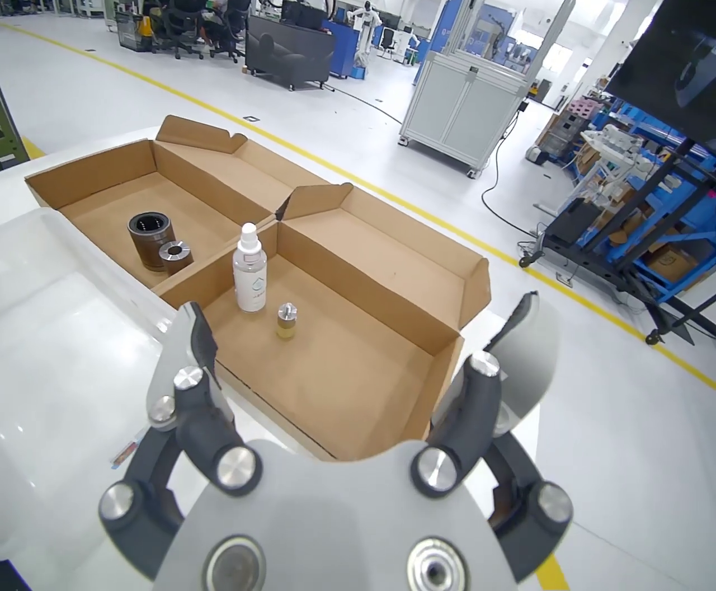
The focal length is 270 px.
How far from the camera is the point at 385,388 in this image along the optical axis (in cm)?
35.6

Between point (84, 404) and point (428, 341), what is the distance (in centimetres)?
42.1

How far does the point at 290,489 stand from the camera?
54 mm

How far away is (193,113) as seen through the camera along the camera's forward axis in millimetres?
2010

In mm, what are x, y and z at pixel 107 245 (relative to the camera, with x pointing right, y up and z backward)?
(-368, 60, -392)

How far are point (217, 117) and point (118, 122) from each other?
2.173 feet

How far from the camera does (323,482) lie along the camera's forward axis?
0.055 meters

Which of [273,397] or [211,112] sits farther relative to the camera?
[211,112]

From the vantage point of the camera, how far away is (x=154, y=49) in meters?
2.856

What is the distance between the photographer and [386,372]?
1.221 feet

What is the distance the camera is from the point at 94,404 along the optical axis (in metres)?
0.268

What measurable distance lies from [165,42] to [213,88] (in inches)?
50.75

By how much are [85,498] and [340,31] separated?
4763mm

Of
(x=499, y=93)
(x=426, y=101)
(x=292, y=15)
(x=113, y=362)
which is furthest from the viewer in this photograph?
(x=292, y=15)

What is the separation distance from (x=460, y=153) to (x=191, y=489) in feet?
9.380

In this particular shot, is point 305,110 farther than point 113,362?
Yes

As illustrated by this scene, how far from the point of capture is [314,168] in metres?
1.910

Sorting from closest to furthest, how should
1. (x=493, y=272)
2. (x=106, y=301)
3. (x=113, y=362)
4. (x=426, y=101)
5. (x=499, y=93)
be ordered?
(x=113, y=362), (x=106, y=301), (x=493, y=272), (x=499, y=93), (x=426, y=101)

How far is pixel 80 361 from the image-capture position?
0.950ft

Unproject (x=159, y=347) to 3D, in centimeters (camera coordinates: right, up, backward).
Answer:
(-23.3, -7.7, -32.2)

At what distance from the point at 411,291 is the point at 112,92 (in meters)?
2.948

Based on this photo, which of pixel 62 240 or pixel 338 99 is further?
pixel 338 99

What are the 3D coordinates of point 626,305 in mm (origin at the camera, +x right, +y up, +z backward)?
(2033, -147, -1815)
